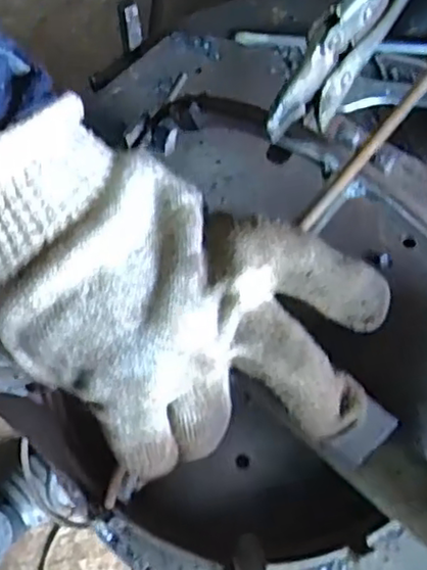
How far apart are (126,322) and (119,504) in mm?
153

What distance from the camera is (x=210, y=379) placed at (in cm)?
25.1

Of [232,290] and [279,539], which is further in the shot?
[279,539]

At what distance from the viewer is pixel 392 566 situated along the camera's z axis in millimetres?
363

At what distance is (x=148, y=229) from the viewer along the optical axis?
246 mm

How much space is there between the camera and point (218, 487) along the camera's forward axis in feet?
1.211

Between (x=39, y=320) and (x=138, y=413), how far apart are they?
4.8cm

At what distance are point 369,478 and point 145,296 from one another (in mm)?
166

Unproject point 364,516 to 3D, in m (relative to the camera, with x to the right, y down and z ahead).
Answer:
(0.075, 0.115, 0.361)

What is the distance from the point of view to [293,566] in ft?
1.152

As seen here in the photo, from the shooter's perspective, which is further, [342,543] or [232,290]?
[342,543]

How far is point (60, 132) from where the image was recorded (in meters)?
0.236

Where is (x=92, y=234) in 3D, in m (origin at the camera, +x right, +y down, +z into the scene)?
(-0.042, -0.017, 0.231)

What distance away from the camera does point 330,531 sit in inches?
14.08

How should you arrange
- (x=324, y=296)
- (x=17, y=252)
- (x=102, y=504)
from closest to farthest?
(x=17, y=252) < (x=324, y=296) < (x=102, y=504)

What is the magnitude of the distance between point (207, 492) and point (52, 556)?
2.866 ft

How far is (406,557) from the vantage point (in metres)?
0.365

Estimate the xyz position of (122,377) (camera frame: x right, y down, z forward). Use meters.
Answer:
(-0.031, 0.031, 0.233)

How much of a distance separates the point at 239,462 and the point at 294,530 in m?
0.043

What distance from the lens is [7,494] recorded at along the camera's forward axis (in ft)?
3.603

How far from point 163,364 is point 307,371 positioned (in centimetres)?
5.7

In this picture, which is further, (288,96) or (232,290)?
(288,96)

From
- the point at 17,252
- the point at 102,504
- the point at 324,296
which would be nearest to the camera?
the point at 17,252
